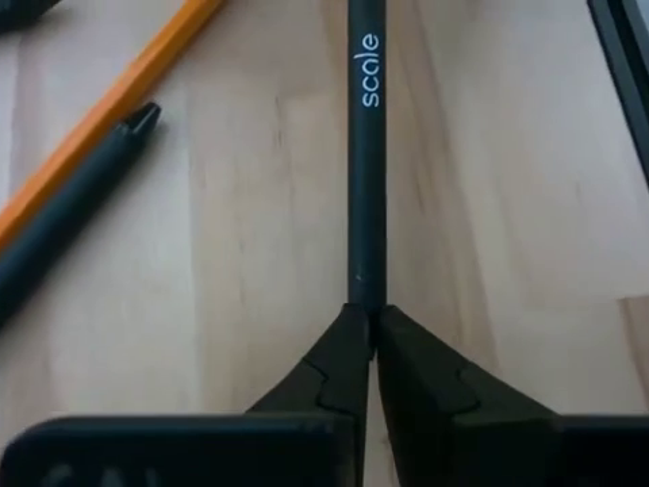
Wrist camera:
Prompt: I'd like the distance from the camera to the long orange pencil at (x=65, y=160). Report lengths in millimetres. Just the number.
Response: 112

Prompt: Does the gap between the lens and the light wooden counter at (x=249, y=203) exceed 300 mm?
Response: No.

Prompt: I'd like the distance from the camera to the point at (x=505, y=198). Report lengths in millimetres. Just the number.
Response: 128

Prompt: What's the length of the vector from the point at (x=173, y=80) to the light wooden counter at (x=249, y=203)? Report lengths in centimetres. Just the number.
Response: 4.3

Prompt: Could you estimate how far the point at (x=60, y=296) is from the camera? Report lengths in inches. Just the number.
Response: 4.3

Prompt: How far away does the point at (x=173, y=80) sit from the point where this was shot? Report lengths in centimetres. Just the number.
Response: 12.6

